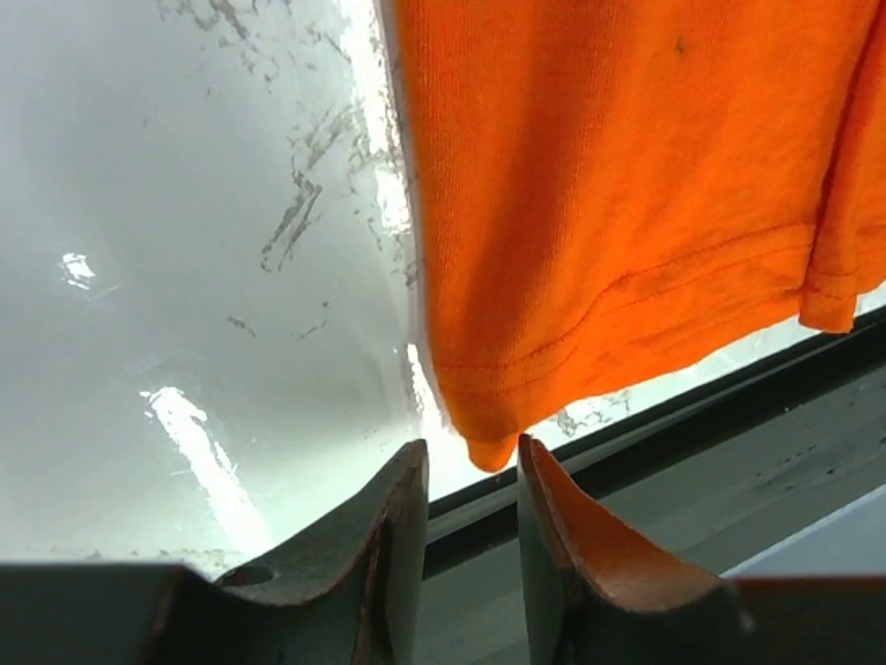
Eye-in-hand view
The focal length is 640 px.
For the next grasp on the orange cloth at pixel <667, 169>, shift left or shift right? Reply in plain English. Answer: Compared with the jaws, the orange cloth at pixel <667, 169> is off to the right.
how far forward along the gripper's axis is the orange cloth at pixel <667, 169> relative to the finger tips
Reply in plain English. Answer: Along the tool axis, the orange cloth at pixel <667, 169> sits beyond the tool tip by 2 in.
